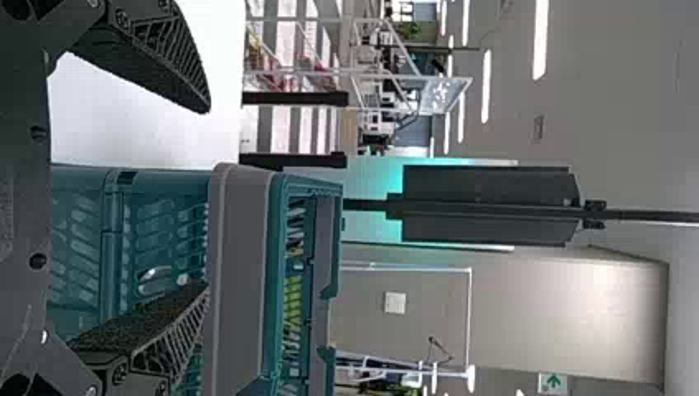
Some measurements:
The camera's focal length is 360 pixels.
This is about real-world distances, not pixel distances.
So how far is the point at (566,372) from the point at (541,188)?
Around 1.36 meters.
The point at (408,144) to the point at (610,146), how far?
Around 4.62 meters.
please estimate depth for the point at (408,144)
Around 7.22 meters.
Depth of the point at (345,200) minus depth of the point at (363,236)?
Around -0.79 meters.
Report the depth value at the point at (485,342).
Around 2.18 meters.
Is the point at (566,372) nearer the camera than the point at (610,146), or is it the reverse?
The point at (566,372).
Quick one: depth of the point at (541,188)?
Around 1.46 meters.
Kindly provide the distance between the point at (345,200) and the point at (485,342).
Around 1.40 meters.
